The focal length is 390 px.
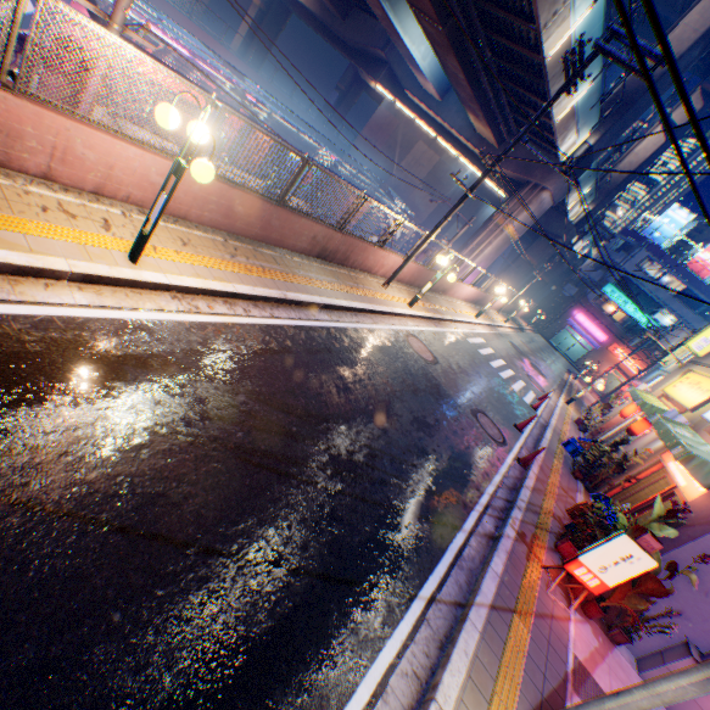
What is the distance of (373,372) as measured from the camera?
9.18m

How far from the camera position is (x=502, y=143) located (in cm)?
2483

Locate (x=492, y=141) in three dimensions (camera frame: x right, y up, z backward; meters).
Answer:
(8.48, 13.21, -24.50)

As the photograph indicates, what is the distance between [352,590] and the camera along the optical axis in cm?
455

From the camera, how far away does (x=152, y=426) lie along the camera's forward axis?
168 inches

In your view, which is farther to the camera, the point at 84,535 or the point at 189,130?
the point at 189,130

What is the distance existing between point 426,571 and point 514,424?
31.3 ft

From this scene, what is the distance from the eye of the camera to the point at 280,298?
8.19m

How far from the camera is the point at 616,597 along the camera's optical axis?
705 cm

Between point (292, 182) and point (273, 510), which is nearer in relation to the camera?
point (273, 510)

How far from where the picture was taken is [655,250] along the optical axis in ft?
156

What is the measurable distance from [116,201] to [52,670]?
21.1ft

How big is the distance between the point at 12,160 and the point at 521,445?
1394cm

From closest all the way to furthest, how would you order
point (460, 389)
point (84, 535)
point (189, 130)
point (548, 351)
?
1. point (84, 535)
2. point (189, 130)
3. point (460, 389)
4. point (548, 351)

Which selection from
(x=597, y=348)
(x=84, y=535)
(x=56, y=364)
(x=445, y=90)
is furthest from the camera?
(x=597, y=348)

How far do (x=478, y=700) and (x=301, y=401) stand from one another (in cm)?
437

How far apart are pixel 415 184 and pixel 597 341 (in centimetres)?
3195

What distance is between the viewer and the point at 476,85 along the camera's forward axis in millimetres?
19081

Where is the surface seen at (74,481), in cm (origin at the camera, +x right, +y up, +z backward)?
(-248, -112, -336)

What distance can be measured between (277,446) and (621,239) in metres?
59.1

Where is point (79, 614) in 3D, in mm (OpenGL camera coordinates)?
(-2025, -1903, -2785)

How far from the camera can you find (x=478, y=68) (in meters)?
17.7

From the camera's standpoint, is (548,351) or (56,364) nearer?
(56,364)
